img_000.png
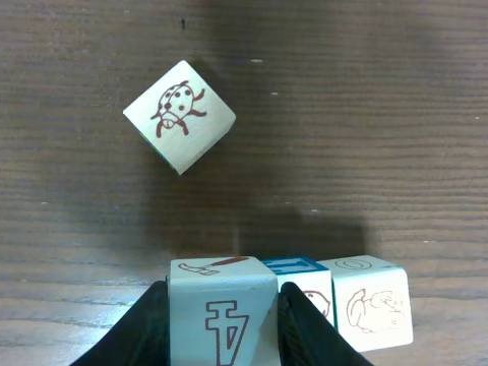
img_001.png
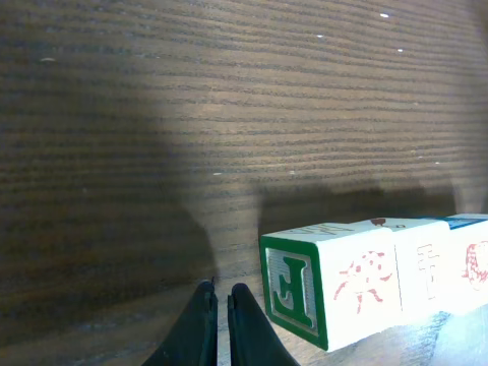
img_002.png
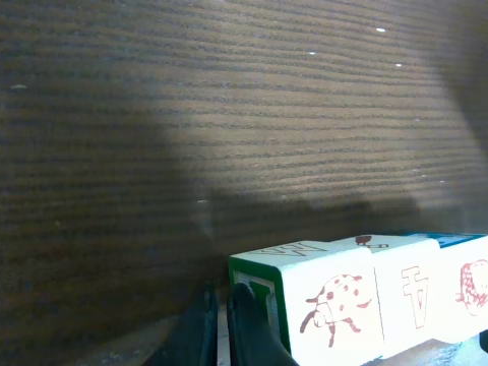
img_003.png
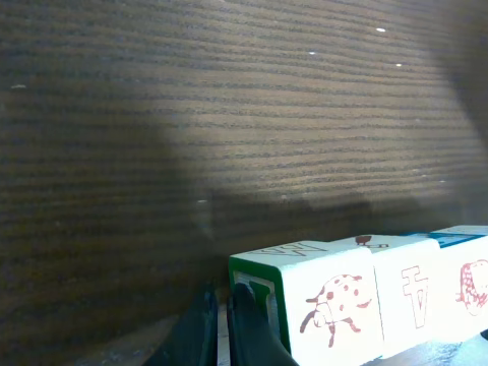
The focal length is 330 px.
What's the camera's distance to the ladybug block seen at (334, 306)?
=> 8.3cm or so.
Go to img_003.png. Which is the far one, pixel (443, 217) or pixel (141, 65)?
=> Pixel (443, 217) is farther.
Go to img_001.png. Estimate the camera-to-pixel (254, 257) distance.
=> Close to 11.5cm.
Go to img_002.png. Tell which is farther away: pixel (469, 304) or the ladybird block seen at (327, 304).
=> The farther one is pixel (469, 304).
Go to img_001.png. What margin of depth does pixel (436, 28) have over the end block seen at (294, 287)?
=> My estimate is 8.0cm.
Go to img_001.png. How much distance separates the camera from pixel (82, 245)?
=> I'd estimate 8.7cm.
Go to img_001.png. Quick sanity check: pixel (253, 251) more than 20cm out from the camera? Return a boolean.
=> False
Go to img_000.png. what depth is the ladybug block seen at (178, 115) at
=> 12.0cm.
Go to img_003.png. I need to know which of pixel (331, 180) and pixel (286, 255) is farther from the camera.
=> That would be pixel (331, 180).
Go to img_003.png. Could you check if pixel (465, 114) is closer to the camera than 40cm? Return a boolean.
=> True
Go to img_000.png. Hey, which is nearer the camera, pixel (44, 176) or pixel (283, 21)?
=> Pixel (44, 176) is nearer the lens.
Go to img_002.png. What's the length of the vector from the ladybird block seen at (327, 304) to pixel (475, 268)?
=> 6.1cm or so.
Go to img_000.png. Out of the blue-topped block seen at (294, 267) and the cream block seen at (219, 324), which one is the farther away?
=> I'd go with the blue-topped block.
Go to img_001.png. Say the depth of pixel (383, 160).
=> Its depth is about 15.2cm.
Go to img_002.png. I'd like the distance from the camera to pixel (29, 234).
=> 7.8cm, roughly.
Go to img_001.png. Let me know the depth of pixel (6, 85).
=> 8.1cm.
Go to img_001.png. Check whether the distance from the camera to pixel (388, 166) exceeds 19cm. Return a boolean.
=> False
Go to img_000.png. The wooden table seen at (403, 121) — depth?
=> The camera is 16.8cm from the wooden table seen at (403, 121).
